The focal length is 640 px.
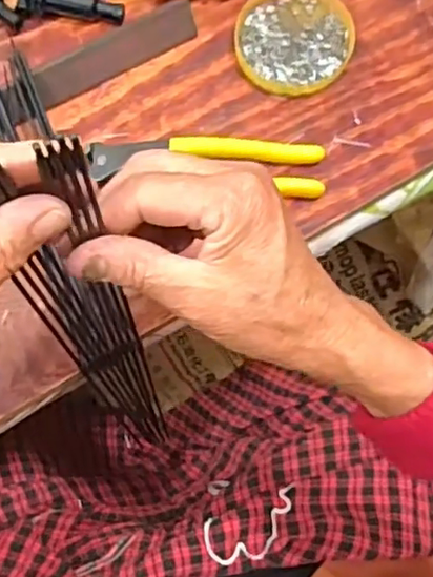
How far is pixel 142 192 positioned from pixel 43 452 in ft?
1.46

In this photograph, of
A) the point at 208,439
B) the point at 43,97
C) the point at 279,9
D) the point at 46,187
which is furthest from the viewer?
the point at 208,439

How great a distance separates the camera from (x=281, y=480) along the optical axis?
563mm

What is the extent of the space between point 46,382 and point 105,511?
0.687 ft

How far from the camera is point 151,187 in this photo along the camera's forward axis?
0.28 meters

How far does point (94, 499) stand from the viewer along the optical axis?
59.9 cm

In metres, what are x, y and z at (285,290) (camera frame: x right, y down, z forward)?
(0.029, 0.002, 0.284)

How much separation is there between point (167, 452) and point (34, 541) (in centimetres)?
29.5

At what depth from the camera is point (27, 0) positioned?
49.6 cm

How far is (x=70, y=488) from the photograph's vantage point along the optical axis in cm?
59.2

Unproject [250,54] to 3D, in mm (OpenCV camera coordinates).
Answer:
(22, -167, 507)

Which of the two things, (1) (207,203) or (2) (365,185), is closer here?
(1) (207,203)

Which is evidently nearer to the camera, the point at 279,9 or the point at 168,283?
the point at 168,283

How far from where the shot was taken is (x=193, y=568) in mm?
479

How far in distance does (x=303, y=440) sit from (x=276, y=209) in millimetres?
356

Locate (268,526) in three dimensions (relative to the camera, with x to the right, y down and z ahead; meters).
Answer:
(0.044, 0.198, 0.520)

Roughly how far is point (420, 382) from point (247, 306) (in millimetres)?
88

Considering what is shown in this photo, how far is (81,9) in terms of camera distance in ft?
1.64

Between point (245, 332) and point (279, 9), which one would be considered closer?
point (245, 332)

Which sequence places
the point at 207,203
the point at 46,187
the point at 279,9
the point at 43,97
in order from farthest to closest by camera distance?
the point at 279,9, the point at 43,97, the point at 207,203, the point at 46,187

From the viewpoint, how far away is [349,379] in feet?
0.97

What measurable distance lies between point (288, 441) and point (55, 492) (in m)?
0.23

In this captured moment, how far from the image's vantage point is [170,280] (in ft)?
0.93
